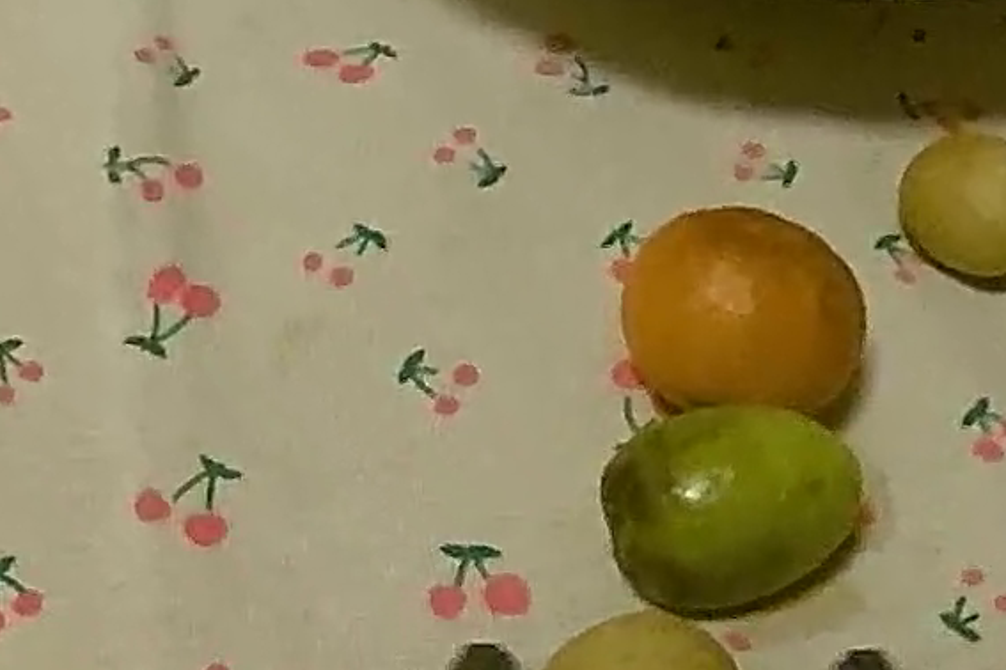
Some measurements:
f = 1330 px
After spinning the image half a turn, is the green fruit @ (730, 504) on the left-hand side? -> Yes.
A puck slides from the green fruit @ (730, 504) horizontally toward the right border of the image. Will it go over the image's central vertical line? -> No.
